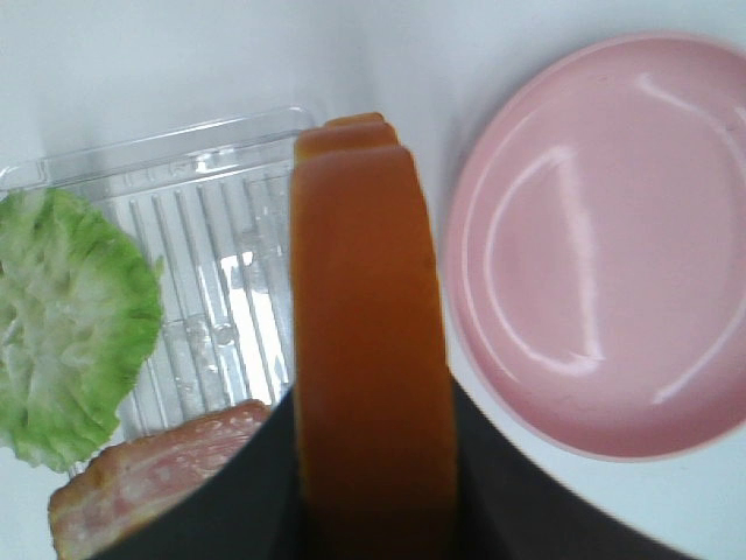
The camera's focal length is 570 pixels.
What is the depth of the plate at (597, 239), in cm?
28.1
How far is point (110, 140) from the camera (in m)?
0.280
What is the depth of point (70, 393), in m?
0.243
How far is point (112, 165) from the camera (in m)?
0.281
